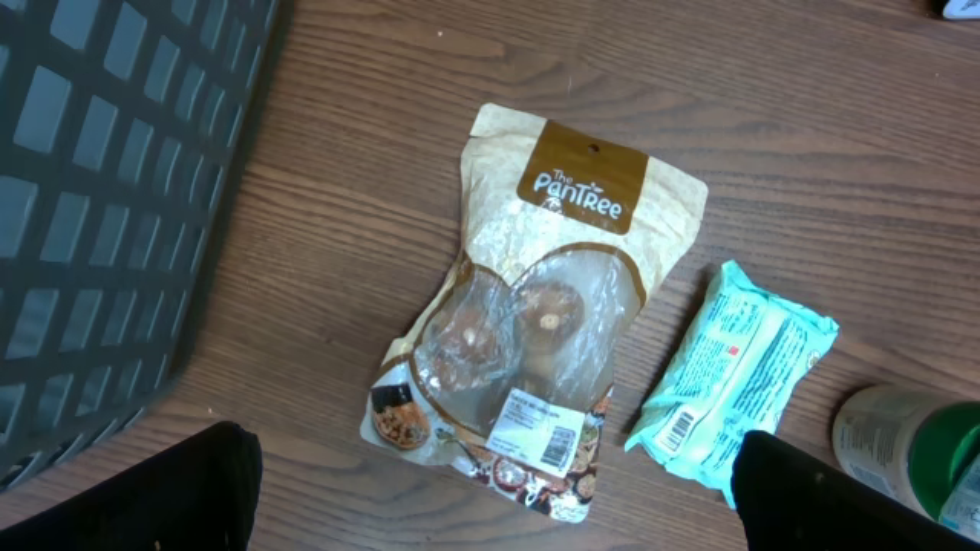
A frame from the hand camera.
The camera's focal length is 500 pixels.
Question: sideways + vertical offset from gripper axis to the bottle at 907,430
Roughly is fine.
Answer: It's 22 centimeters to the right and 11 centimeters down in the gripper's frame.

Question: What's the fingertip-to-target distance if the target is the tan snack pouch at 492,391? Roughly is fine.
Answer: approx 19 centimeters

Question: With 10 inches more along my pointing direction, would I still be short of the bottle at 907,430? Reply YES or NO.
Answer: NO

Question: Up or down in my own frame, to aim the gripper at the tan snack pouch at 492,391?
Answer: It's down.

